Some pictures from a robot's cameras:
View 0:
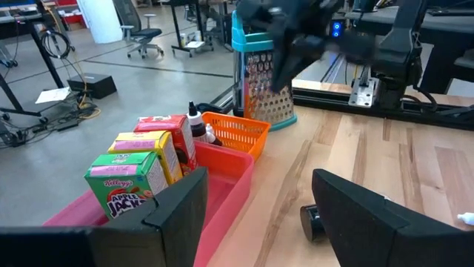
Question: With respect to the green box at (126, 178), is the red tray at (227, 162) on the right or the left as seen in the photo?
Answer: Right.

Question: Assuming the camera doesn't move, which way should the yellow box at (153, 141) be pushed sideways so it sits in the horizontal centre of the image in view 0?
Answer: Right.

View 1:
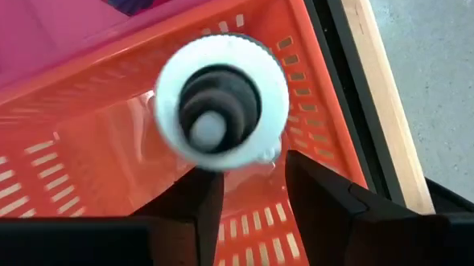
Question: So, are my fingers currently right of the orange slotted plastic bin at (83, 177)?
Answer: Yep.

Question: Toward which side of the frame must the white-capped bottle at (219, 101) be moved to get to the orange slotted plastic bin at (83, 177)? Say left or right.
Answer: Left.

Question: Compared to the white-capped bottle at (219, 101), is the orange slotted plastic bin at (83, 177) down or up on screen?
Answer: Down.

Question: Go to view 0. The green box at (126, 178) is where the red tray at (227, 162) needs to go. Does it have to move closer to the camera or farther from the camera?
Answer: Closer.

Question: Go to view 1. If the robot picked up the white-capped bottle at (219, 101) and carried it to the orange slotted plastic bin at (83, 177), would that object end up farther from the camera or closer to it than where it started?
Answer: Farther.

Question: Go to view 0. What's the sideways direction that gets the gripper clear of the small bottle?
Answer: Right.

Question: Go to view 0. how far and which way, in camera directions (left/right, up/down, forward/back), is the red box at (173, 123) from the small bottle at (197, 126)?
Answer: Left by 0.02 m, up by 0.00 m, back by 0.08 m.

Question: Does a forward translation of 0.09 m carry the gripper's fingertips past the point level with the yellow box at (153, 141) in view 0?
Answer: Nope.

